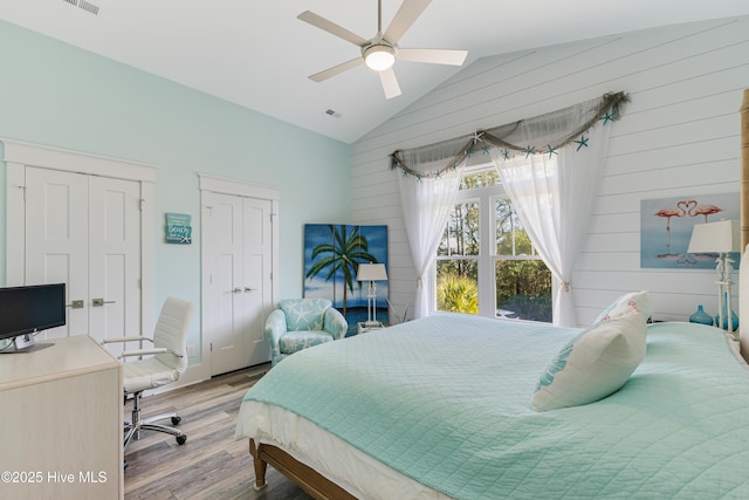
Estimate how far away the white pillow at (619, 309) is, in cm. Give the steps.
Endpoints: (596, 317), (650, 315)
Real span ~ 31.1 cm
Span in pixels = sqrt((650 - 596)**2 + (317 - 315)**2) = 54 px
Focal length ~ 330 px
Distance from the camera = focal length * real span / span in pixels = 330 * 31.1 / 54 = 190.1 cm
